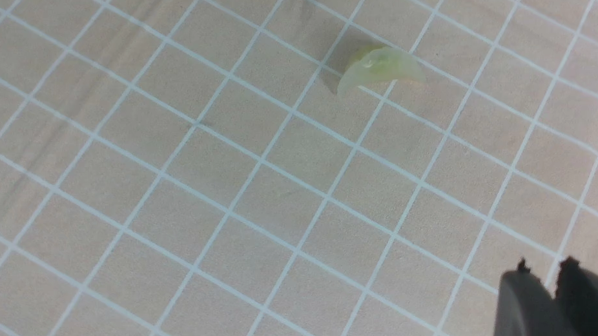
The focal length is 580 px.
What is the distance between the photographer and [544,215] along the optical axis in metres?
0.38

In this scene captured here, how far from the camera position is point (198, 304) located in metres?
0.35

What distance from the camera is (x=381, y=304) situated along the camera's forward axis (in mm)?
354

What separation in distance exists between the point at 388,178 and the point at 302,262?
0.258ft

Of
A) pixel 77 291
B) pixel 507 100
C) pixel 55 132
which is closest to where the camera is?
pixel 77 291

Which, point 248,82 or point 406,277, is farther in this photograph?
point 248,82

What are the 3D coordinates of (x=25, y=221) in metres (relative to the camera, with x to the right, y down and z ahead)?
(-0.162, 0.032, 0.354)

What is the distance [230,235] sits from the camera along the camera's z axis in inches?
14.18

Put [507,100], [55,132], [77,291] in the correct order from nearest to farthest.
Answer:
[77,291] → [55,132] → [507,100]

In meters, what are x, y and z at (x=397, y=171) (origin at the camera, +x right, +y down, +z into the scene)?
(0.064, 0.002, 0.380)

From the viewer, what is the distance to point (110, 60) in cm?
39.0

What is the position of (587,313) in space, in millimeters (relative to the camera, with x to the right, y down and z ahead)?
(46, 23, 92)

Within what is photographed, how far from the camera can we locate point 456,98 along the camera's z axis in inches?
15.73

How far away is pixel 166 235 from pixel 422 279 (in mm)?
159

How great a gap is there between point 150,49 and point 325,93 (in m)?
0.12

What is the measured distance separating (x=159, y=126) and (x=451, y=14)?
220mm

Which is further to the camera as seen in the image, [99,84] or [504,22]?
[504,22]

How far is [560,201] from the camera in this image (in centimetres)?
38.2

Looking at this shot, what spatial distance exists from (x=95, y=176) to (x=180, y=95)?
74mm

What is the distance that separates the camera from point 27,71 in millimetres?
383

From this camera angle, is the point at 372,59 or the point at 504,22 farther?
the point at 504,22

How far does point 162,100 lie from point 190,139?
3.3 cm

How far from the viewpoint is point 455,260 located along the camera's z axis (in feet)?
1.20
